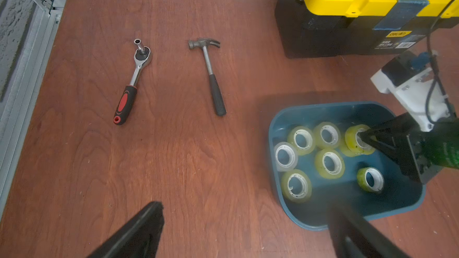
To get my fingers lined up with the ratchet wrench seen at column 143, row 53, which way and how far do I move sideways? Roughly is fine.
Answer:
Around 20 cm left.
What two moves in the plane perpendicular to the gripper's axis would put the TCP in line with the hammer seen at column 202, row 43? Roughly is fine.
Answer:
Move 9 cm left and 3 cm up.
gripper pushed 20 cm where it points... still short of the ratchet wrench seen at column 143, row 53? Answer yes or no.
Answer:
yes
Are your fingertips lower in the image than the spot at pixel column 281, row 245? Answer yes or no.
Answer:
No.
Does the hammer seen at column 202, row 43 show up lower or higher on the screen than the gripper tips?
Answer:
The hammer seen at column 202, row 43 is higher in the image.
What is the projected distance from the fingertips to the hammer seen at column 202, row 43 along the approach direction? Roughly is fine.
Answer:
About 33 cm along the axis.
